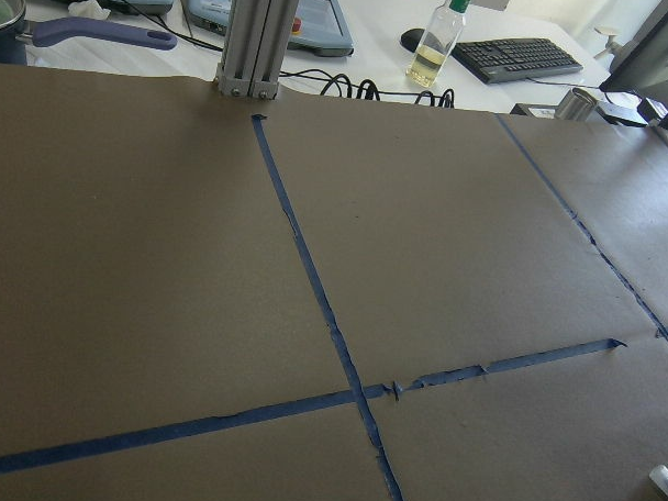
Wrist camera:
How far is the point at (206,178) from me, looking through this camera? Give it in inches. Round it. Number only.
20
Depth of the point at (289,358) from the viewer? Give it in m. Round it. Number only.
0.39
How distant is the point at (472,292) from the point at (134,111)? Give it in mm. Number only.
390
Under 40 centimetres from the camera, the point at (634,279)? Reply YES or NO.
NO.
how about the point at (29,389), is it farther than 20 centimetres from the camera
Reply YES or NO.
YES.
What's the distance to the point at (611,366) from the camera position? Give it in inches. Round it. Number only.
20
